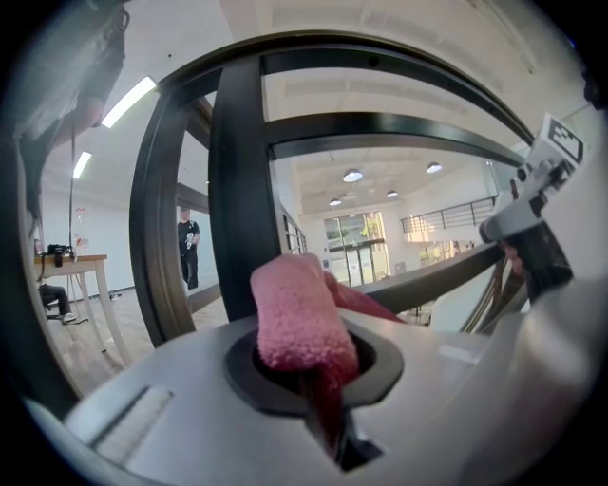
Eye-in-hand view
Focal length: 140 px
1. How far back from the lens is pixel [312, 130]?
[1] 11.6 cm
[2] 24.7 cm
1
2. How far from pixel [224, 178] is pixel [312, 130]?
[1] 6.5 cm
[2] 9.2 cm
2
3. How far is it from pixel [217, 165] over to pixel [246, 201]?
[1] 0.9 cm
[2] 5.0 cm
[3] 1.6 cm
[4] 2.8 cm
2
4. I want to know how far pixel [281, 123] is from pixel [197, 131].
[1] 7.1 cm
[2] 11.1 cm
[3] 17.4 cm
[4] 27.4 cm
4
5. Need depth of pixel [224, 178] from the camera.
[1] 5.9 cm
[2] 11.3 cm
2
